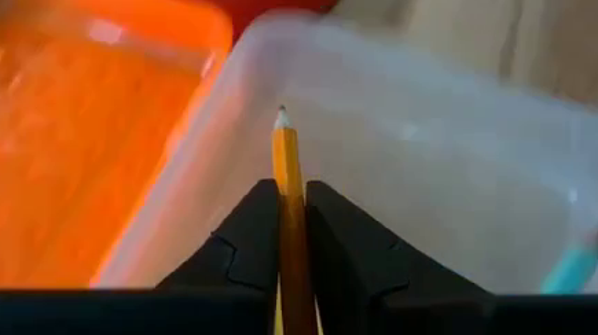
Q: What side-to-side motion aligns the claw with the orange pencil at (289, 199)? Use millimetres. Tell me briefly.
A: Looks like 3 mm left.
